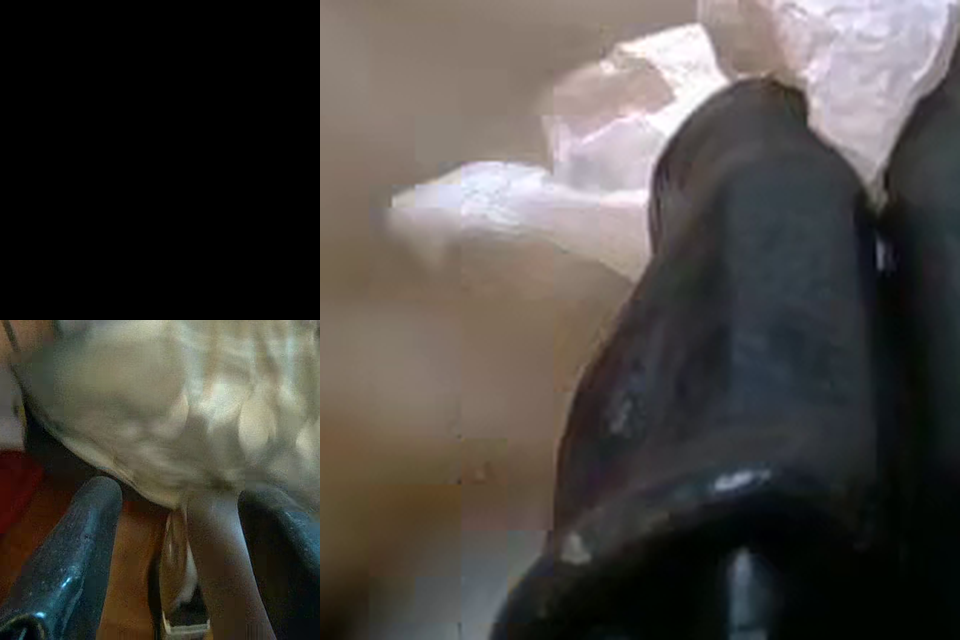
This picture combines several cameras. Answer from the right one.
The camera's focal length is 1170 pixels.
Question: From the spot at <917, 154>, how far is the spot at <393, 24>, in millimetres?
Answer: Around 99 mm.

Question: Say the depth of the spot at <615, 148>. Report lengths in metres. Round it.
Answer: Around 0.13 m.

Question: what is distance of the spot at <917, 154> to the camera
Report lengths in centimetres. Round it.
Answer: Around 7 cm.

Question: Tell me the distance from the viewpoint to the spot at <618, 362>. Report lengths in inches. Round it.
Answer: Around 3 in.

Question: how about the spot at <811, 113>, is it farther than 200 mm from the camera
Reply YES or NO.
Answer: NO.

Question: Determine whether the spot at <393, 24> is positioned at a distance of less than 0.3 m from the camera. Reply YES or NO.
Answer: YES.

